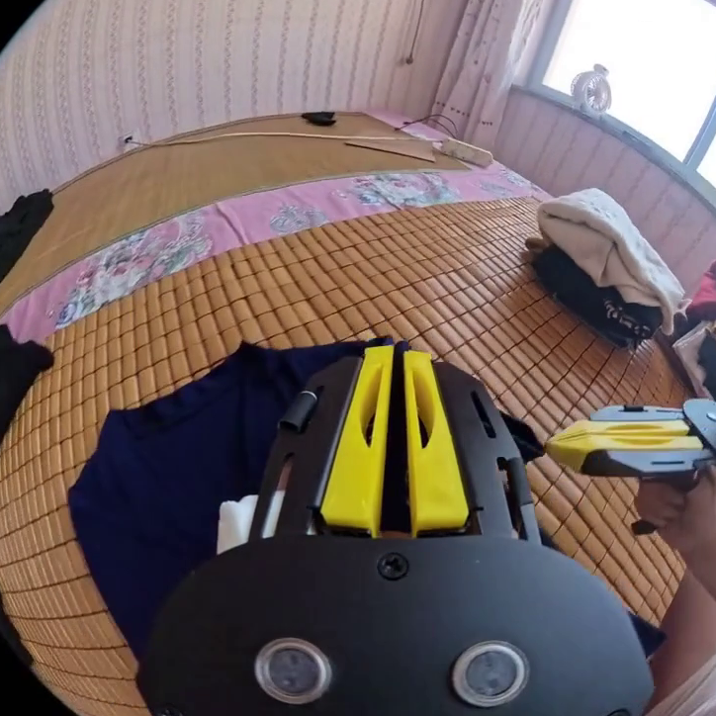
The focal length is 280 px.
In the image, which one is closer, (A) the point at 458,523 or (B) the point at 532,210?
(A) the point at 458,523

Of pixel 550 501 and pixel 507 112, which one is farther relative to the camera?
pixel 507 112

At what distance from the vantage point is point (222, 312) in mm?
412

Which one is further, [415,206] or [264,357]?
[415,206]

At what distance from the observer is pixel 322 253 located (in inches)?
19.90

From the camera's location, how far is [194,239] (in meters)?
0.520

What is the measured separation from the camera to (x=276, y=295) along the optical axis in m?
0.437

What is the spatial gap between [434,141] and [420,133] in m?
0.156

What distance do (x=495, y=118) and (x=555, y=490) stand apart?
2151 mm

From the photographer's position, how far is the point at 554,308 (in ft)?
1.555

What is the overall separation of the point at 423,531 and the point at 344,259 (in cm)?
49.5

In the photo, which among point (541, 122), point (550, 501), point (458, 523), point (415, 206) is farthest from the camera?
point (541, 122)

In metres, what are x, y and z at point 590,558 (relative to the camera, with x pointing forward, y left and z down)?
(0.221, -0.289, 0.271)

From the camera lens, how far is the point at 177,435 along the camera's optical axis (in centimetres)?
30.0

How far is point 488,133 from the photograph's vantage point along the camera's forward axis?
1.365 meters

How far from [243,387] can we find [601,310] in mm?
627

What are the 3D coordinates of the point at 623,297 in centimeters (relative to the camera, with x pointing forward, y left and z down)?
(34.2, -47.2, -10.8)

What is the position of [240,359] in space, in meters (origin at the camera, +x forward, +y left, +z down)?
(0.364, 0.159, 0.003)

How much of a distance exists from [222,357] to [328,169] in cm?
70.2

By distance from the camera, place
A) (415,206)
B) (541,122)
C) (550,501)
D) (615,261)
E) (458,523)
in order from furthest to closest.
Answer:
(541,122) → (415,206) → (615,261) → (550,501) → (458,523)

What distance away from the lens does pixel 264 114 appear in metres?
1.221

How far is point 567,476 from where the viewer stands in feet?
0.937

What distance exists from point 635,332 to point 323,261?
2.029 ft
